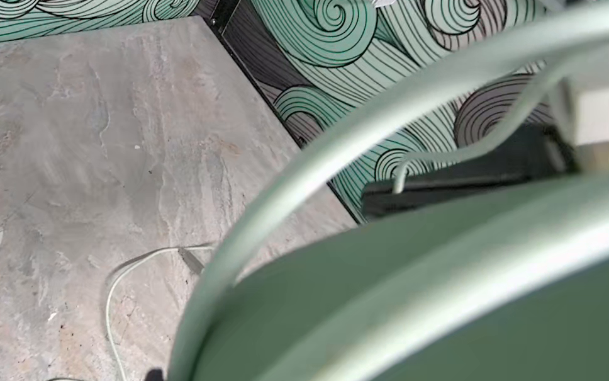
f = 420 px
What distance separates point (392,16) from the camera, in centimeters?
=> approx. 75.9 centimeters
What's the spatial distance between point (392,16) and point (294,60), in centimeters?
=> approx. 21.2 centimeters
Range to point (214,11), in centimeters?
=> approx. 94.0 centimeters
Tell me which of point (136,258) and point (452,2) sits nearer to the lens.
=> point (136,258)
